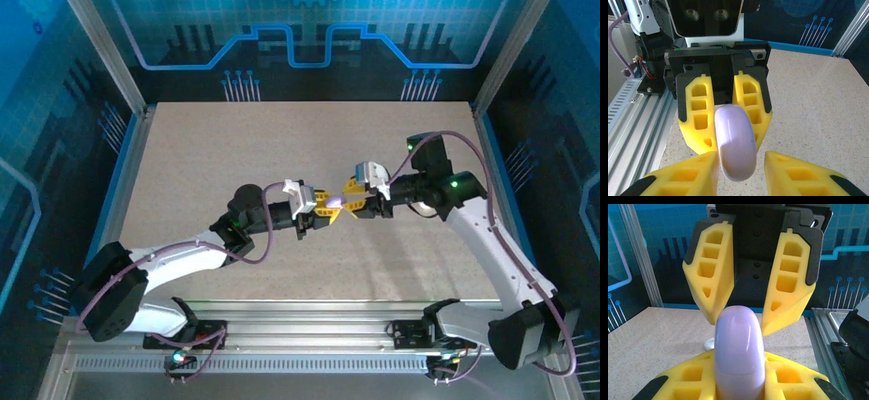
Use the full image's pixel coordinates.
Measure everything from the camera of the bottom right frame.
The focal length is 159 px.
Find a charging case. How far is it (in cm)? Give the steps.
Position in the image: (740, 347)
Opposite edges: (714, 352), (764, 352)
Size in pixels = 764 - 714 = 50 px
Physical size ~ 1.9 cm
Depth = focal length * physical size / size in pixels = 159 * 1.9 / 50 = 6.0 cm
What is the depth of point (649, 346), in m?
0.504
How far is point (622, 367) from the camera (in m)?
0.431
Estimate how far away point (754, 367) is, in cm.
5.5
